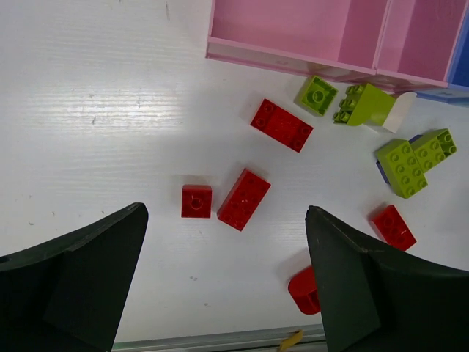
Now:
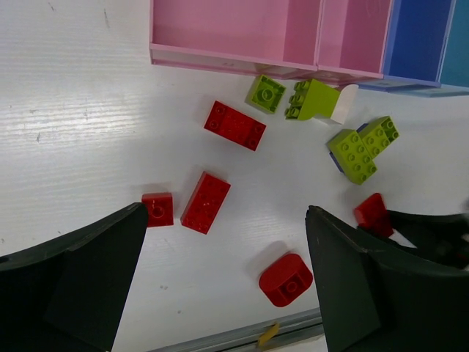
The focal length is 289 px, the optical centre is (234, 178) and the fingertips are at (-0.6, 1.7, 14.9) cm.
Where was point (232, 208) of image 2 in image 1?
[269, 208]
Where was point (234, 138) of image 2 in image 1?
[279, 138]
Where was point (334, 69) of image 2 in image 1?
[392, 74]
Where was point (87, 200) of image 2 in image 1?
[132, 184]
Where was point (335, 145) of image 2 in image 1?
[384, 155]
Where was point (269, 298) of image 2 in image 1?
[297, 303]
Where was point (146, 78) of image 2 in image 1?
[199, 71]
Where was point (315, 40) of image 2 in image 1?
[376, 43]
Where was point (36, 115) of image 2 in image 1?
[94, 99]
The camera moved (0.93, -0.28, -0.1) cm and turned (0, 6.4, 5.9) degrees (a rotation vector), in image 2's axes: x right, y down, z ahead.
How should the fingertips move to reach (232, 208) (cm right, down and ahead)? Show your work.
In image 1: (269, 208)
Lens distortion: small
With the camera's turn undone = (269, 208) rotated by (0, -6.4, -5.9) degrees = (239, 206)
Shift in x = 239 - 232 = 7 px, too small to triangulate
Depth ≈ 34.8 cm
Right of the camera = (x - centre x) * depth / focal length = (232 - 234) * 34.8 / 289 = -0.2 cm
Down from the camera = (y - centre y) * depth / focal length = (208 - 178) * 34.8 / 289 = 3.6 cm
From the fingertips = (right, down, depth) - fingertips = (-0.2, 3.6, 34.8) - (-0.6, 1.7, 14.9) = (0.4, 1.9, 19.9) cm
Between the fingers? no
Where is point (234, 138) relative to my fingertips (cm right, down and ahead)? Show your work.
In image 1: (279, 138)
Lens distortion: small
With the camera's turn undone = (279, 138) rotated by (0, -6.4, -5.9) degrees = (242, 136)
Shift in x = 242 - 234 = 8 px, too small to triangulate
Depth ≈ 31.2 cm
Right of the camera = (x - centre x) * depth / focal length = (234 - 234) * 31.2 / 289 = 0.0 cm
Down from the camera = (y - centre y) * depth / focal length = (138 - 178) * 31.2 / 289 = -4.3 cm
From the fingertips = (right, down, depth) - fingertips = (0.0, -4.3, 31.2) - (-0.6, 1.7, 14.9) = (0.6, -6.0, 16.3) cm
Between the fingers? no
